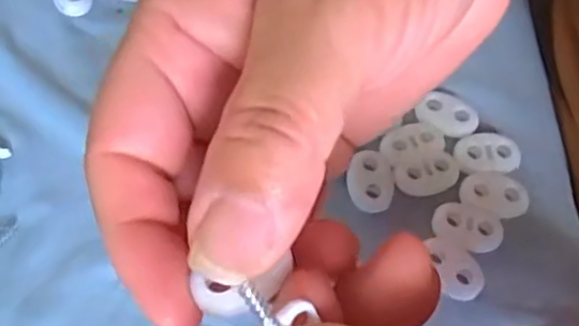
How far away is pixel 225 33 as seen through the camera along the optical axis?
14.2 centimetres

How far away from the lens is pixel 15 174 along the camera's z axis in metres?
0.22

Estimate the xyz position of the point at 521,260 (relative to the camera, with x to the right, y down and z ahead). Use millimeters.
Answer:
(75, 32, 224)

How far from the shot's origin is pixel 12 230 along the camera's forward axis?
209mm

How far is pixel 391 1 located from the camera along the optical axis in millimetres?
131

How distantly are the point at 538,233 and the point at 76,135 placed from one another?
15.9 centimetres

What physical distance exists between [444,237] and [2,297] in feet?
0.46

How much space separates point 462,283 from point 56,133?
0.14 meters

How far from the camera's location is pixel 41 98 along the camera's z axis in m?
0.23

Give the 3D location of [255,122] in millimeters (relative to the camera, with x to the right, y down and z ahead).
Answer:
(-7, -8, 125)

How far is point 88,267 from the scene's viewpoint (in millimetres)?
206

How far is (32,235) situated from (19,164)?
2.7 cm

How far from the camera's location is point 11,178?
0.22 meters

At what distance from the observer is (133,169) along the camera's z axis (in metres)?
0.14

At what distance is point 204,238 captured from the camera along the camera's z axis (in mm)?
127

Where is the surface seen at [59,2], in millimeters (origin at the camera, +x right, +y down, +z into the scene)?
(-89, -62, 252)
